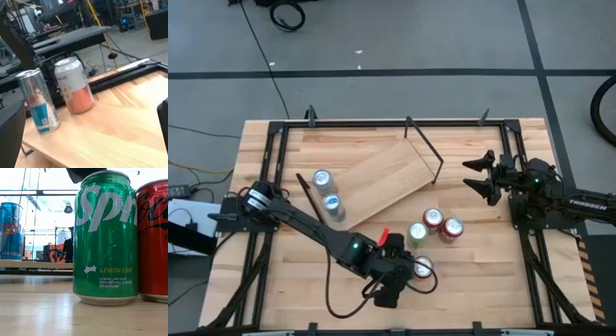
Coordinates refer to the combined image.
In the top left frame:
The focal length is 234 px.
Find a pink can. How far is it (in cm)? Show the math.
Pixel: (75, 85)
Endpoints: (65, 58), (82, 112)
Span in the image = sqrt((82 - 65)**2 + (112 - 58)**2) = 57 px
Physical span ~ 13.1 cm
Depth = focal length * physical span / span in the image = 234 * 13.1 / 57 = 53.8 cm
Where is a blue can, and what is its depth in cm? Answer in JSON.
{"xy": [37, 103], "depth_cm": 48.1}
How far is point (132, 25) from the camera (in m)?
5.05
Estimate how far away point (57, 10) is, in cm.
131.0
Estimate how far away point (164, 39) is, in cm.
418.9
